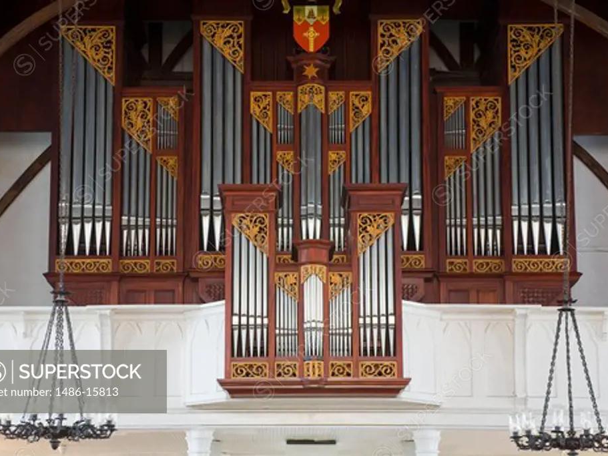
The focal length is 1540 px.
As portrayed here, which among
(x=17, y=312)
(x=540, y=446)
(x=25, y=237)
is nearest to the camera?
(x=540, y=446)

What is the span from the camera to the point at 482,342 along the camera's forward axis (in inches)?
692

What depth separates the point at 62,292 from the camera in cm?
1479

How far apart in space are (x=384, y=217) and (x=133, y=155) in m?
4.11

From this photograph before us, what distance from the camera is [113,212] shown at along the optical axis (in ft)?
63.7

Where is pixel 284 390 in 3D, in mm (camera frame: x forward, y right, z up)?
(16595, -208, -1742)

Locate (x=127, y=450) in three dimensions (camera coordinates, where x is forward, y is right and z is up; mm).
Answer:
(19857, -2272, -2855)

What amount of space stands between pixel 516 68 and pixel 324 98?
253cm

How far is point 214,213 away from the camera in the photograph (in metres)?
19.2

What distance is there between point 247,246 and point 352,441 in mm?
3548

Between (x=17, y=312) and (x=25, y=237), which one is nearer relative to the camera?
(x=17, y=312)

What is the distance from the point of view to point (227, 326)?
55.1ft

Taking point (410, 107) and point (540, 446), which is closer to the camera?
point (540, 446)

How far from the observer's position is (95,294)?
19109 millimetres

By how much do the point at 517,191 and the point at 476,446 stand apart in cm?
323

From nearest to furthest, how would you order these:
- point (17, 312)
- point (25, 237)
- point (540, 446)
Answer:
point (540, 446), point (17, 312), point (25, 237)

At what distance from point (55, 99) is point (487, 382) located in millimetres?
7027

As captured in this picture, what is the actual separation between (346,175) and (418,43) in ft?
6.61

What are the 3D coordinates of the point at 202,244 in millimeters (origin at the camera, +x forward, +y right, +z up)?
(19101, -1254, -206)

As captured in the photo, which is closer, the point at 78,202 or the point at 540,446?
the point at 540,446

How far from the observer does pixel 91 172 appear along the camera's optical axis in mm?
19532

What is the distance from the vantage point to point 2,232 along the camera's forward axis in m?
21.2

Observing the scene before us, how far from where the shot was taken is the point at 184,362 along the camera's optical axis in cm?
1751
